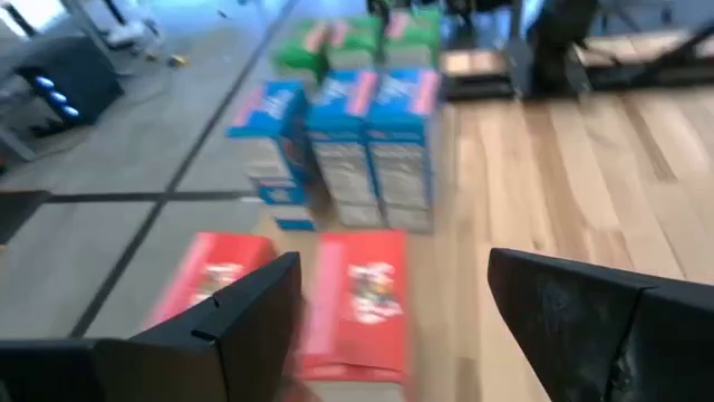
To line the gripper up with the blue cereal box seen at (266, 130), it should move 0.080 meters left and 0.016 meters up.
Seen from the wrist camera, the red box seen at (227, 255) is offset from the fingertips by 0.079 meters left.
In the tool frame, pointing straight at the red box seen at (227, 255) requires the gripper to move down.
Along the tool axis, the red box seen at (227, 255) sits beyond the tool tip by 0.068 meters.
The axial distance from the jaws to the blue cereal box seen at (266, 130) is 0.171 meters.
